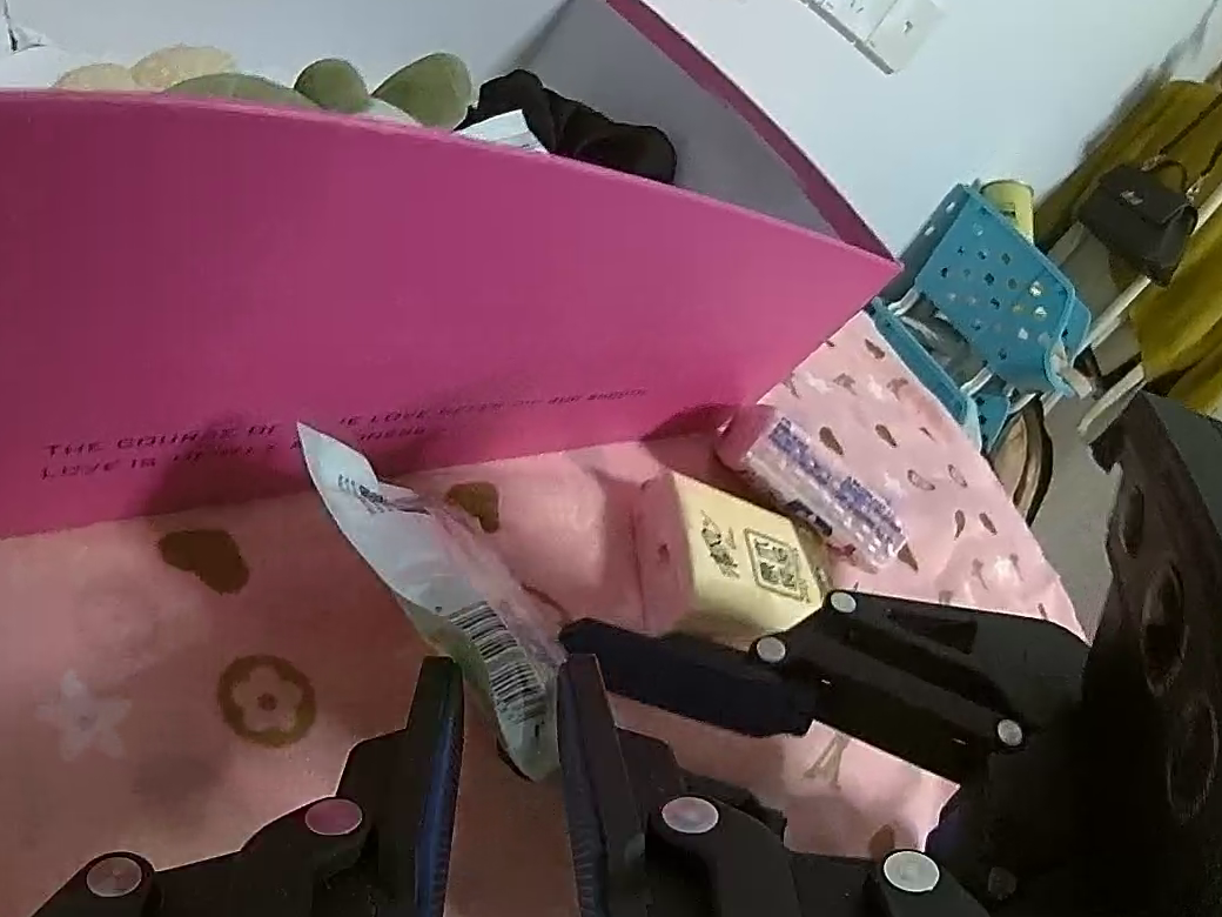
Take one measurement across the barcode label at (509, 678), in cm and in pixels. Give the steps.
Physical size ≈ 2.5 cm
Edge pixels: (471, 605), (532, 721)
Size in the image = √((532 - 471)² + (721 - 605)²) = 131 px
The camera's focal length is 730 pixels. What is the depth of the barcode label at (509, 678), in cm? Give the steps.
Depth = focal length · physical size / size in the image = 730 · 2.5 / 131 = 13.9 cm
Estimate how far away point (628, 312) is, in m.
0.177
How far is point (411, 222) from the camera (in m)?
0.116
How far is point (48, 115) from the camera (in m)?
0.067
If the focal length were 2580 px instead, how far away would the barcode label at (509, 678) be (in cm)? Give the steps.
Depth = focal length · physical size / size in the image = 2580 · 2.5 / 131 = 49.2 cm
